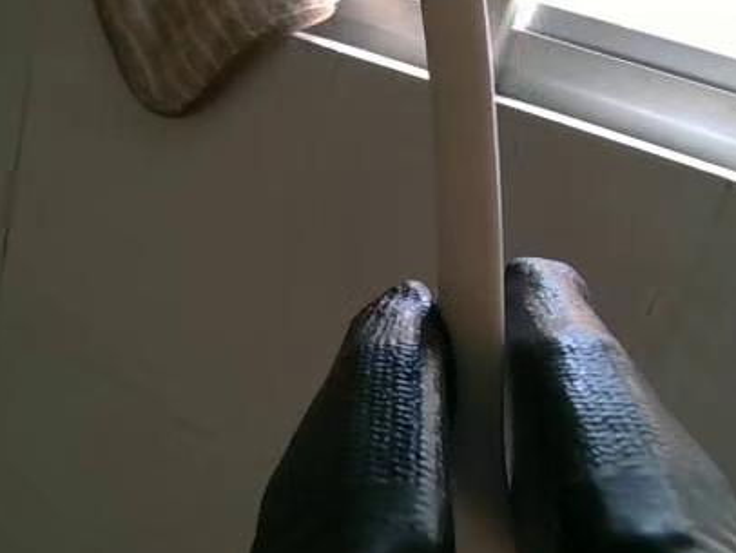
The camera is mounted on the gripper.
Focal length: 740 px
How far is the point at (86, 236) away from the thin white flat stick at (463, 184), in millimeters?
380mm.

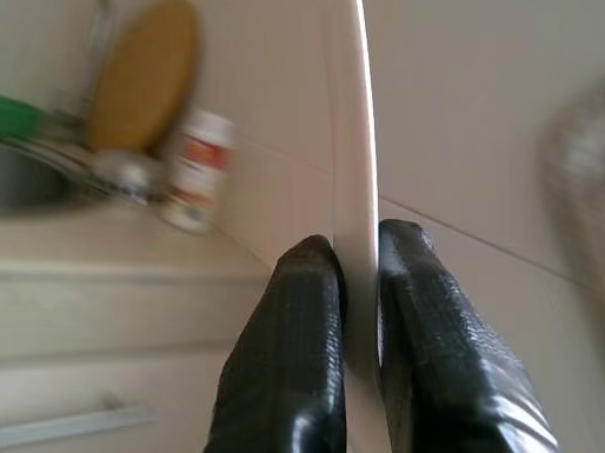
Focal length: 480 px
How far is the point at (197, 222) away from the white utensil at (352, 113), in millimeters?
447mm.

